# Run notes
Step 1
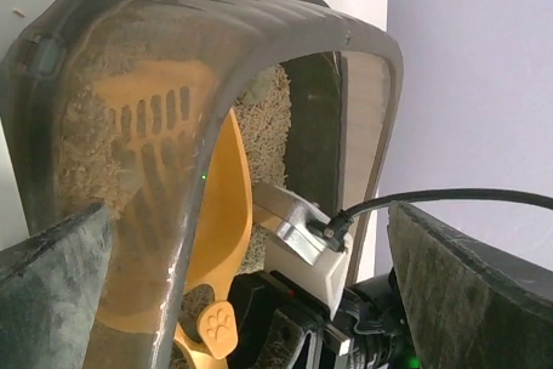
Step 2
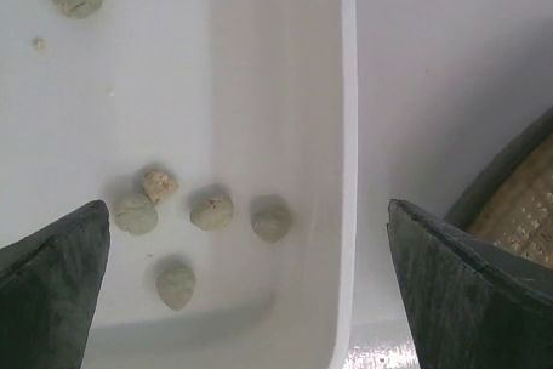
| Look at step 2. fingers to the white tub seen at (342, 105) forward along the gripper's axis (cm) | 12 |
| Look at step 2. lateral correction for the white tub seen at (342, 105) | right |
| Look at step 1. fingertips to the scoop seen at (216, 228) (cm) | 10 |
